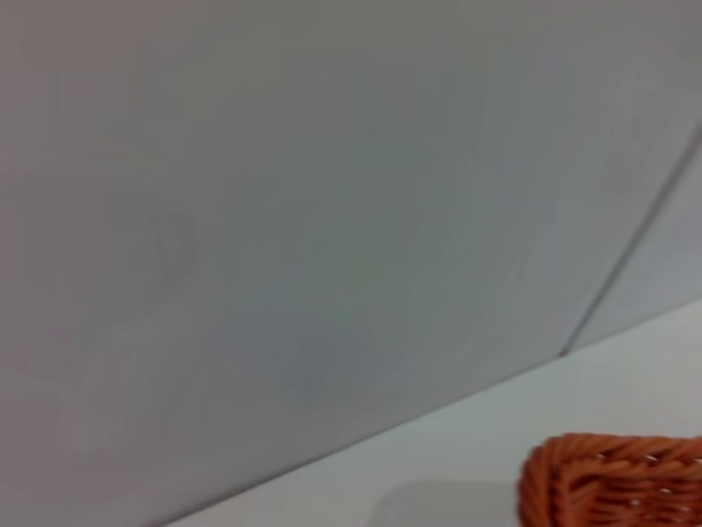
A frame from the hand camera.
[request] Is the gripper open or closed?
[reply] The gripper can't be seen in this photo, so there's no way to tell.
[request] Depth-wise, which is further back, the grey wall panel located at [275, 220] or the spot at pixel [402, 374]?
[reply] the spot at pixel [402, 374]
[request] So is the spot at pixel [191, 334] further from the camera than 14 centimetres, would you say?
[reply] yes
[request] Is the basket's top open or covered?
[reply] The part of its top that is in view is open.
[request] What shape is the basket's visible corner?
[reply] The basket's visible corner is rounded.
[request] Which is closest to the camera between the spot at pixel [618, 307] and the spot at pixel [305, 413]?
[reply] the spot at pixel [305, 413]
